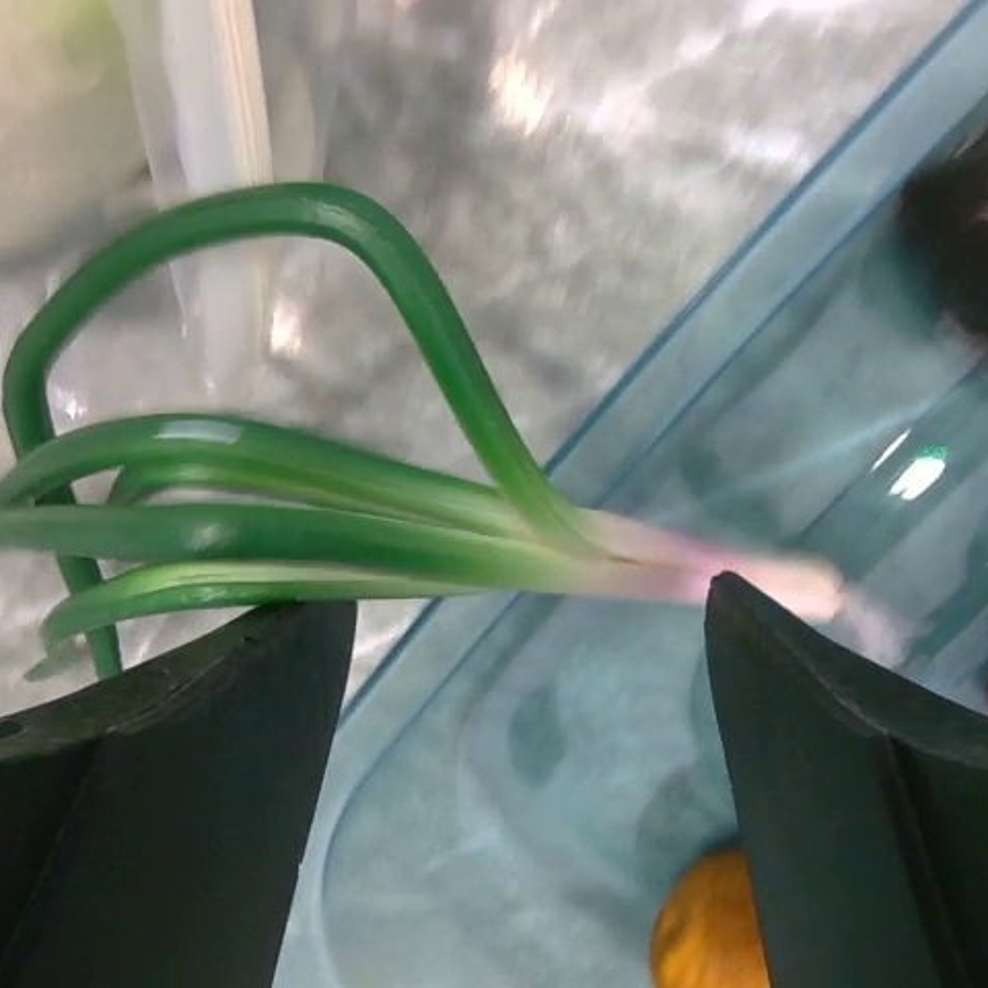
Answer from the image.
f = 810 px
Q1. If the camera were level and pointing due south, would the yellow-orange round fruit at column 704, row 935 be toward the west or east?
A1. west

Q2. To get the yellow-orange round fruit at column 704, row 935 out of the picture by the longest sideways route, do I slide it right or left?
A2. left

